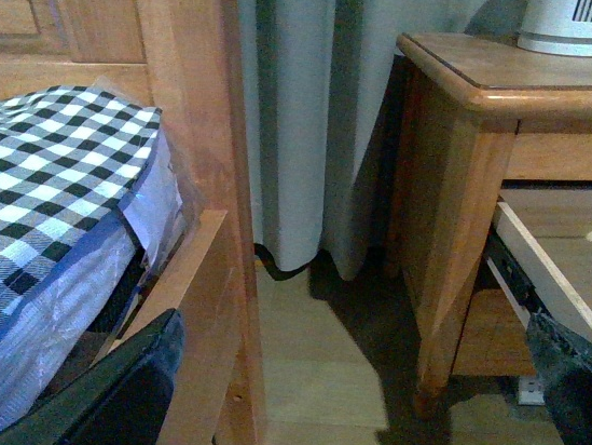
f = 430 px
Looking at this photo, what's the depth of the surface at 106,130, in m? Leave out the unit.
0.301
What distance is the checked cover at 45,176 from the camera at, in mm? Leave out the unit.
247
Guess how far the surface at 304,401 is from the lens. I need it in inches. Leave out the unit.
26.4
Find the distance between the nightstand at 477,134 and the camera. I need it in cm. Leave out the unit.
39.1
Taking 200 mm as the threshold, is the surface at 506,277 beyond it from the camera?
yep
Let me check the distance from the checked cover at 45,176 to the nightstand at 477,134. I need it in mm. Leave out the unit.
344
